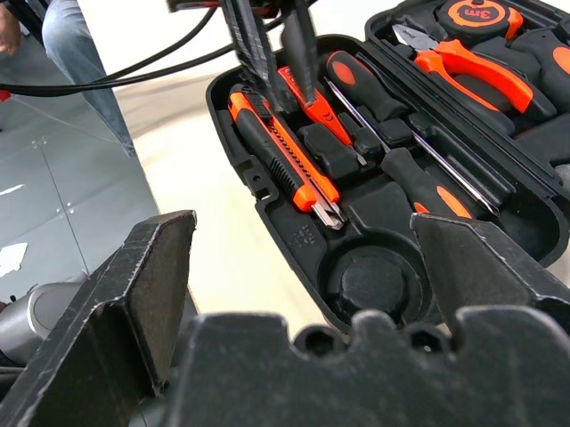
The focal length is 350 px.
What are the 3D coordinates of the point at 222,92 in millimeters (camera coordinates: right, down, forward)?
(-48, -97, 285)

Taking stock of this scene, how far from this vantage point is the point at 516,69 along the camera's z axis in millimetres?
253

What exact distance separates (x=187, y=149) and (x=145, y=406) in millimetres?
233

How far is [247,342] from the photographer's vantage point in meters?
0.050

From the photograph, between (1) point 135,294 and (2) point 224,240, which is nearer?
(1) point 135,294

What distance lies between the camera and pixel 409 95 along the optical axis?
254mm

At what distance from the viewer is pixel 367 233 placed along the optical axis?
0.201m

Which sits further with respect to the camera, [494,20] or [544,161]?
[494,20]

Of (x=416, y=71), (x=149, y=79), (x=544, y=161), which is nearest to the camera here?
(x=544, y=161)

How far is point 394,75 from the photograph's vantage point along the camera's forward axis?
0.860ft

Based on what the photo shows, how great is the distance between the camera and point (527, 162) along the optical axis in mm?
207

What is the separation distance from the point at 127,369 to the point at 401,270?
153 millimetres

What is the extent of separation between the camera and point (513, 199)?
202mm

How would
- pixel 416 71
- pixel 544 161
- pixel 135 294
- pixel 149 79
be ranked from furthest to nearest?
pixel 149 79 → pixel 416 71 → pixel 544 161 → pixel 135 294

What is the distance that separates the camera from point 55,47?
2.923 ft

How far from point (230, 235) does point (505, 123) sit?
190mm

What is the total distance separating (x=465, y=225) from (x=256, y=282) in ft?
0.476

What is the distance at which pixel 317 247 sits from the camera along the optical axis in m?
0.197

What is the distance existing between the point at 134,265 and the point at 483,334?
5.8cm

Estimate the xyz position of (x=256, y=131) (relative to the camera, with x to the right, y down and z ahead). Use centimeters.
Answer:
(-1.8, -5.7, 24.7)

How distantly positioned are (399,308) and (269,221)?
84 mm

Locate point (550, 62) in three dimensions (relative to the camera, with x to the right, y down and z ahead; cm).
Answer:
(19.0, -10.6, 25.0)
